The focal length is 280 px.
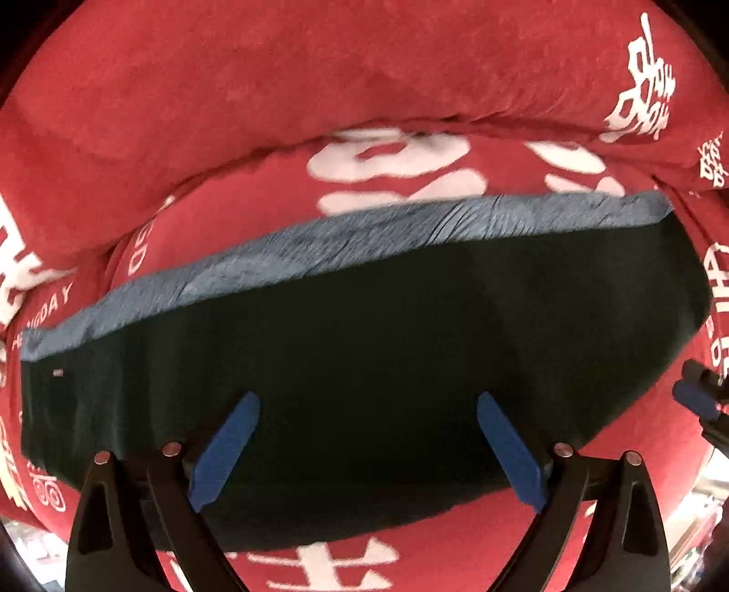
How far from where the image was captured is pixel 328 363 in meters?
0.137

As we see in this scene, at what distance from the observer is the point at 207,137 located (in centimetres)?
14.7

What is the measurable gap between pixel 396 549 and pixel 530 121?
1.032 feet

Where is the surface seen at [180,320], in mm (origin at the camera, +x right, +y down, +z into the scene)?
(-120, 7, 154)

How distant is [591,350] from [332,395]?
150 mm

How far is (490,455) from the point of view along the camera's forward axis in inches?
4.38

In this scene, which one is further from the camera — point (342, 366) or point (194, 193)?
point (194, 193)

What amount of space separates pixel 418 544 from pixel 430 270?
15.1 centimetres

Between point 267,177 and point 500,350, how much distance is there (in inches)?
7.91

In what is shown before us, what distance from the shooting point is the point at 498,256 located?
0.150m

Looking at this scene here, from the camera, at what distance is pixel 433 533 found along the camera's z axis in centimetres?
10.7

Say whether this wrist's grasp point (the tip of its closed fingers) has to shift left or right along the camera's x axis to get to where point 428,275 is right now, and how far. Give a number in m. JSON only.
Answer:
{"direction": "right", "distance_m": 0.035}

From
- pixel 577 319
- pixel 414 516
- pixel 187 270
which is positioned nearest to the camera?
pixel 414 516

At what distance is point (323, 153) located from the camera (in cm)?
19.8

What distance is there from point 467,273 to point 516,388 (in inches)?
2.66

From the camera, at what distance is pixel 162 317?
0.515ft

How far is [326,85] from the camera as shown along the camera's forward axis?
13.0 centimetres

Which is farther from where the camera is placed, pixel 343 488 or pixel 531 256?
pixel 531 256

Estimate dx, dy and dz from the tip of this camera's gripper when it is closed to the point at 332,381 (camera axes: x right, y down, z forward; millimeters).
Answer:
(-16, 0, 2)

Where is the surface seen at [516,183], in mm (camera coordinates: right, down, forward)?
(113, -94, 172)

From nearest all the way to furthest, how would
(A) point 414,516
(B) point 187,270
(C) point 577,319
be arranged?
(A) point 414,516, (C) point 577,319, (B) point 187,270

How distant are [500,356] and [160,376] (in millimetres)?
203

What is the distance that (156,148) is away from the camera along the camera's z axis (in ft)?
0.435

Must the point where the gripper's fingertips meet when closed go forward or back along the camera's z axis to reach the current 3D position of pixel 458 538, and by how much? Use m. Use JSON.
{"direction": "back", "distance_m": 0.025}

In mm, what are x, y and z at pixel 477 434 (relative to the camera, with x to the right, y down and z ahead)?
(53, 59, 116)

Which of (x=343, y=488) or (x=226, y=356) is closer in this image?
(x=343, y=488)

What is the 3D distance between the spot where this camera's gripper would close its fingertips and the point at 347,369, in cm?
1.1
